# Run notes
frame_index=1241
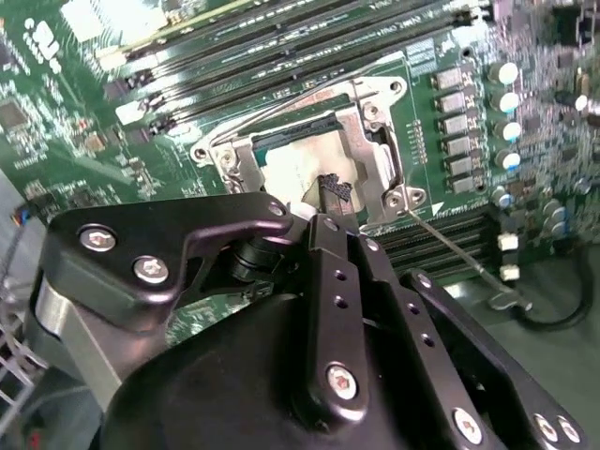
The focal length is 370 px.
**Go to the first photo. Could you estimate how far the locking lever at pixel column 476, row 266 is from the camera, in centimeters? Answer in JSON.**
{"estimate_cm": 20.8}

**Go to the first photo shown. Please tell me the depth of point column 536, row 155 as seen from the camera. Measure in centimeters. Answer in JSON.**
{"estimate_cm": 17.9}

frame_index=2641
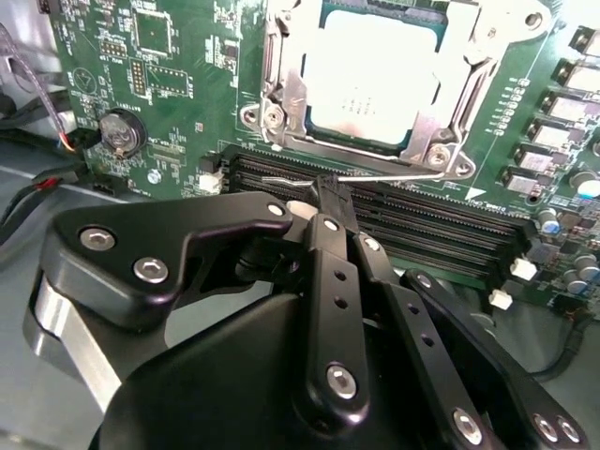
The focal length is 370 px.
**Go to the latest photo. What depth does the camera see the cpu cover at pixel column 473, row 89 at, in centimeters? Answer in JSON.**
{"estimate_cm": 13.2}

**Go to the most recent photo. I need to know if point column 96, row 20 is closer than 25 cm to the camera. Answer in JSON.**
{"estimate": true}

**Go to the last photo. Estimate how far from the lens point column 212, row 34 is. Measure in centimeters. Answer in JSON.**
{"estimate_cm": 14.8}

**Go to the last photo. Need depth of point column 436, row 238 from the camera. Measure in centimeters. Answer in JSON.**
{"estimate_cm": 17.7}

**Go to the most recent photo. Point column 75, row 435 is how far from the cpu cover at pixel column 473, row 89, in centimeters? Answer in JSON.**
{"estimate_cm": 17.8}

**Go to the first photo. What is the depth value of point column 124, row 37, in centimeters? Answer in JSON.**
{"estimate_cm": 15.1}

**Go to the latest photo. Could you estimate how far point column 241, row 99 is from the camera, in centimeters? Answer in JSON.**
{"estimate_cm": 16.2}

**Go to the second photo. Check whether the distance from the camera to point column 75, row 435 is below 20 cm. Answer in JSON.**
{"estimate": true}

